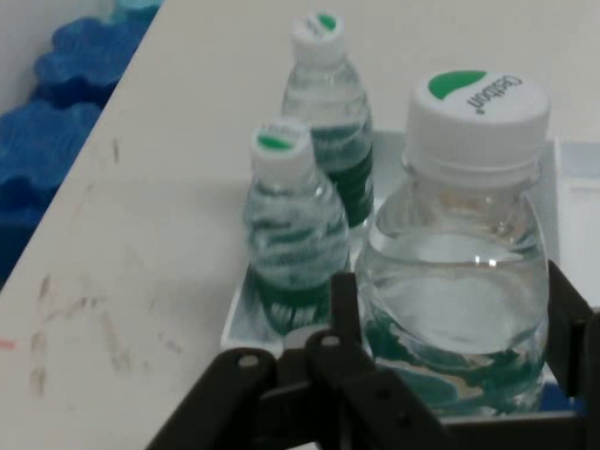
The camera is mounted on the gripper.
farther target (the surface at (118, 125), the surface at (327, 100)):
surface at (118, 125)
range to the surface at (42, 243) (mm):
570
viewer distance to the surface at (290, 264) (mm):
395
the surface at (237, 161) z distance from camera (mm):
611
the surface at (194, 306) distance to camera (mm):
510
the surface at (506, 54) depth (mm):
671
